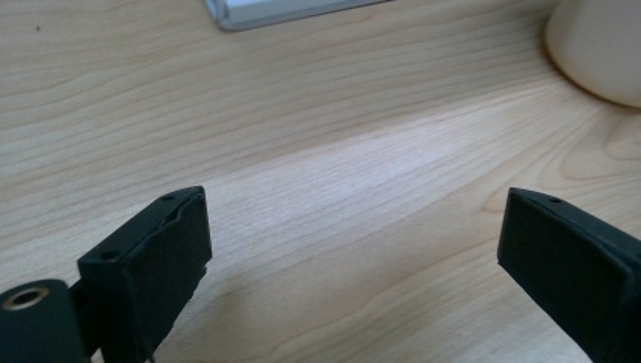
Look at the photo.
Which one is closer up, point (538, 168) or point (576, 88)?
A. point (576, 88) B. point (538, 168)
B.
